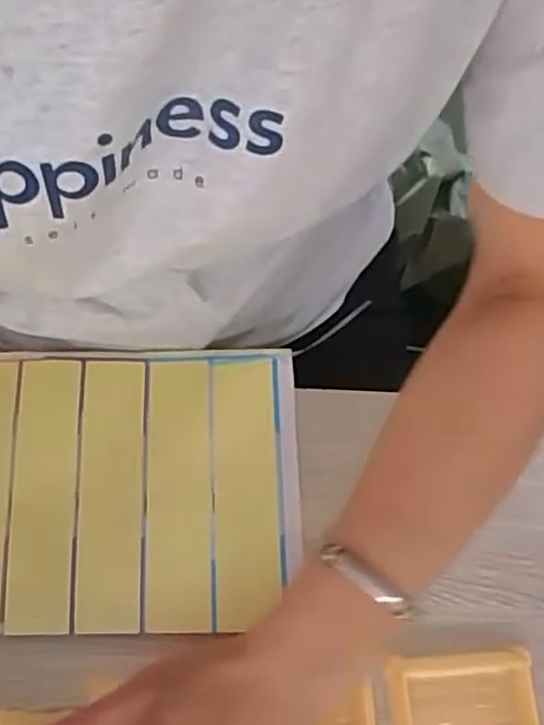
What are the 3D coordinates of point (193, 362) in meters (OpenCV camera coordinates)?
(-0.051, 0.003, 0.436)

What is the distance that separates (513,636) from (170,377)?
25.1 centimetres

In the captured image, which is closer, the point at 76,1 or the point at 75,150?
the point at 76,1

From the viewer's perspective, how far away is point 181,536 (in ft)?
1.258

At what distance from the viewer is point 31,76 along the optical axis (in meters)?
0.218

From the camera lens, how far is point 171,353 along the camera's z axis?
1.436 ft

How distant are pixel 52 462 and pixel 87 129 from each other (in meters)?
0.227

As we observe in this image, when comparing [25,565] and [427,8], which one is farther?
[25,565]

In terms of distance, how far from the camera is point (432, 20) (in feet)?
0.773

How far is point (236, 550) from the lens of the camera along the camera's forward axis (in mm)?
380

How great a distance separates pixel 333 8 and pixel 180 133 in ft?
0.224

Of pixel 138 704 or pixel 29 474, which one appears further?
pixel 29 474

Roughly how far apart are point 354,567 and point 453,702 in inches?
4.86

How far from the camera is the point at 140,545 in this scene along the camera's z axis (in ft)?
1.240

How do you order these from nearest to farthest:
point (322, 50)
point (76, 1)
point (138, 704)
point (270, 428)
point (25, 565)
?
point (76, 1) < point (322, 50) < point (138, 704) < point (25, 565) < point (270, 428)

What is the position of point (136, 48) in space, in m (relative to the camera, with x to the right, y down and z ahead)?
(-0.039, -0.087, 0.210)

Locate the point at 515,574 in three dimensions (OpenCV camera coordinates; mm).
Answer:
(138, 123, 391)

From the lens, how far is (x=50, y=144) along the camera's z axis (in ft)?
0.756

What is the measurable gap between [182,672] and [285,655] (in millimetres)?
50

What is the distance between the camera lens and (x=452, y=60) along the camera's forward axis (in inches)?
10.07

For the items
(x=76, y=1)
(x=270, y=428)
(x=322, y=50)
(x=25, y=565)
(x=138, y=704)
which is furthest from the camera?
(x=270, y=428)

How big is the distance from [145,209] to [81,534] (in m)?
0.194

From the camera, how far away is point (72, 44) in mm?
212
